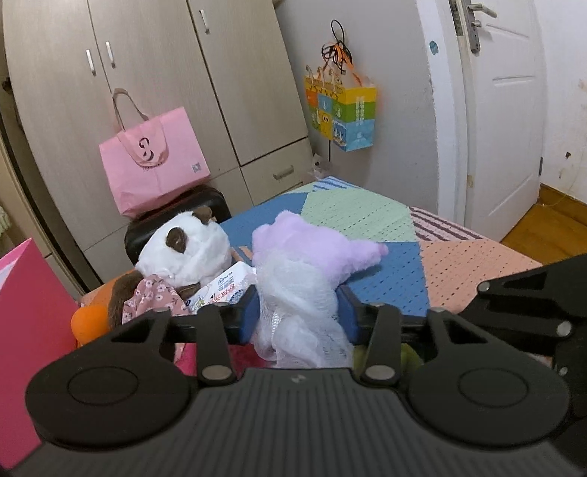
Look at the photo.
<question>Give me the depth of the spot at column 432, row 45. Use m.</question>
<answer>0.494m.</answer>
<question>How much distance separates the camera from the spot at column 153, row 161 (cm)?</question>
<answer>75.6cm.</answer>
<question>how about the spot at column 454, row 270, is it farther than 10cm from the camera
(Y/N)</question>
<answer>Y.</answer>
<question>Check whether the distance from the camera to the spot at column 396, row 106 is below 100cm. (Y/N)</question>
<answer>Y.</answer>
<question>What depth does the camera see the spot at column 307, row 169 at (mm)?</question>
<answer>1232mm.</answer>
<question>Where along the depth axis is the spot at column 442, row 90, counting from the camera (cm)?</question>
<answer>55.8cm.</answer>
